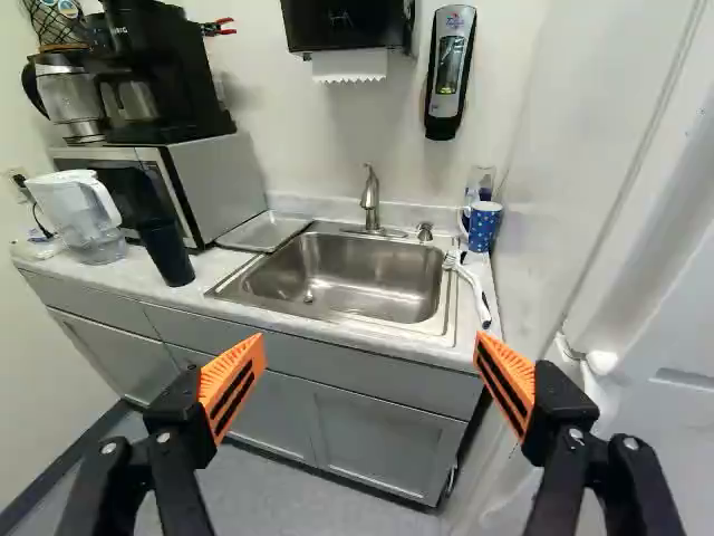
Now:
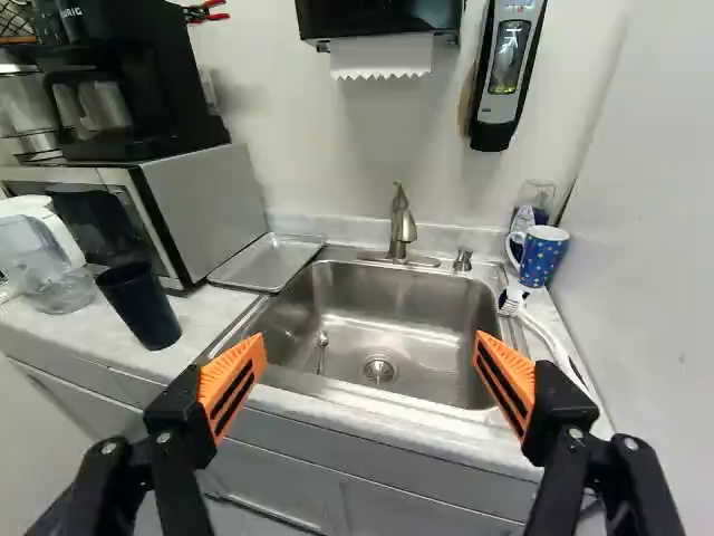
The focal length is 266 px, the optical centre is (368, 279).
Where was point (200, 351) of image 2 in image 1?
[209, 287]
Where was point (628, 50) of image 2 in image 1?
[538, 58]
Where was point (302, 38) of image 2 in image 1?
[290, 51]
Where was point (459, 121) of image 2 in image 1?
[418, 116]
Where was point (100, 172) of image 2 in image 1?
[137, 150]
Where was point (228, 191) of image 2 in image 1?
[233, 172]
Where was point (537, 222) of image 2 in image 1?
[482, 199]
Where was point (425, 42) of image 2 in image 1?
[381, 55]
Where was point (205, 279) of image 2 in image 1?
[214, 242]
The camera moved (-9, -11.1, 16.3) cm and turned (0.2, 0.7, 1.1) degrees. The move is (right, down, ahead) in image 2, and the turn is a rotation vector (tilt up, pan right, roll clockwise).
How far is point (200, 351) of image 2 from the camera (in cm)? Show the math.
Match in image 1: (209, 287)
Lens distortion: small
Without the rotation = (209, 287) rotated by (-0.2, -0.7, -1.1) degrees = (205, 291)
Disparity in y = 291 - 351 = -60 px
Pixels from centre = 291 - 279 = 12 px
Depth = (focal length * move down - pixels from centre * move ahead) / disparity = (266 * (-11.1) - 12 * 16.3) / (-60) = (-2952.6 - 195.6) / (-60) = -3148.2 / (-60) = 52.5 cm
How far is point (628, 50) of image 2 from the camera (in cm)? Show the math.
Match in image 1: (538, 58)
Lens distortion: too large to triangulate
Estimated depth ≈ 45.8 cm
